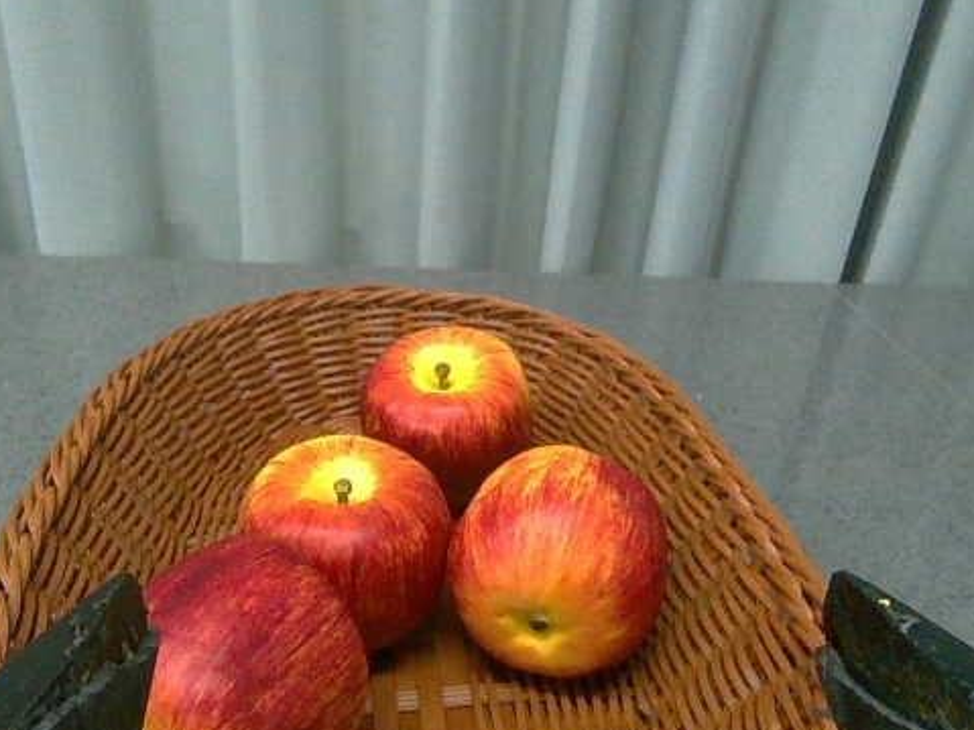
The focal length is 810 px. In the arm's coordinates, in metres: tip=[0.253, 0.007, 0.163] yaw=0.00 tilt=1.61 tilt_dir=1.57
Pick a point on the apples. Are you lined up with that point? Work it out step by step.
Apples: pixel (419, 527)
Spot straight below the gripper: below the picture
Gap right in the picture ≈ 0.001 m
Gap up in the picture ≈ 0.126 m
Picture right, in the arm's axes = (cos(yaw), sin(yaw)) = (cos(0.00), sin(0.00)) = (1.000, 0.000)
Picture up, in the arm's axes = (-sin(yaw), cos(yaw)) = (0.000, 1.000)
Move = gap right × picture right + gap up × picture up = 0.001 × (1.000, 0.000) + 0.126 × (0.000, 1.000) = (0.001, 0.126) m
Goal = tip + move = (0.253, 0.007) + (0.001, 0.126) = (0.254, 0.133) m
Length of the move = √(0.001² + 0.126²) = 0.126 m
Lined up (within 0.02 m)? 0.126 ≥ 0.02, so no
